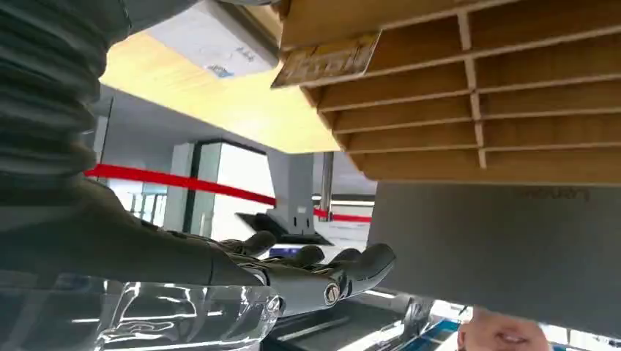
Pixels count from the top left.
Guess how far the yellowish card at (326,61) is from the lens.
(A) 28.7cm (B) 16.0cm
(B)
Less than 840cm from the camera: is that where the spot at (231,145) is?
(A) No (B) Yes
(B)
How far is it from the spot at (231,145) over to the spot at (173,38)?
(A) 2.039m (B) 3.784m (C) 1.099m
(B)
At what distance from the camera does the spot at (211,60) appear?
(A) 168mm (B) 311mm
(B)
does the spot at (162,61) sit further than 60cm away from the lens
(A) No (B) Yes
(A)
